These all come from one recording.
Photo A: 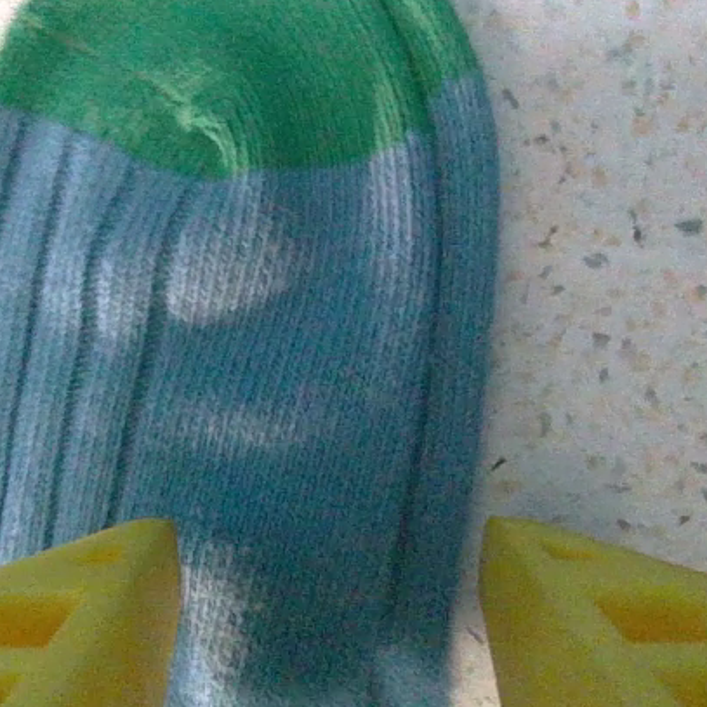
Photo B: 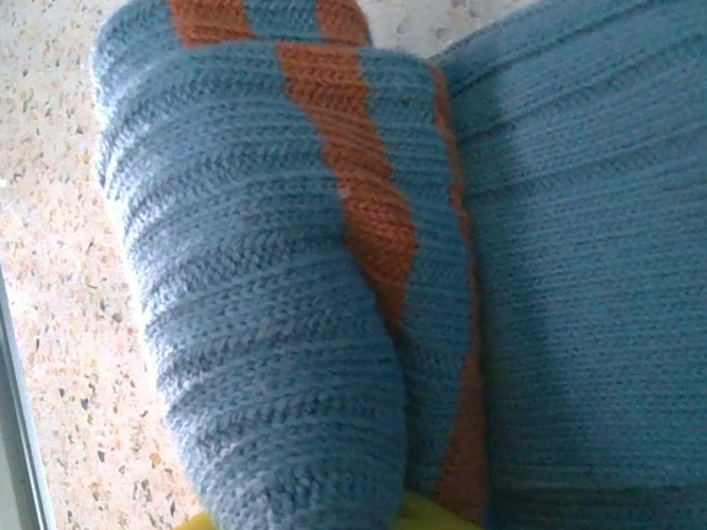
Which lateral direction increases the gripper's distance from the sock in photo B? left
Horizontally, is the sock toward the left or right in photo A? left
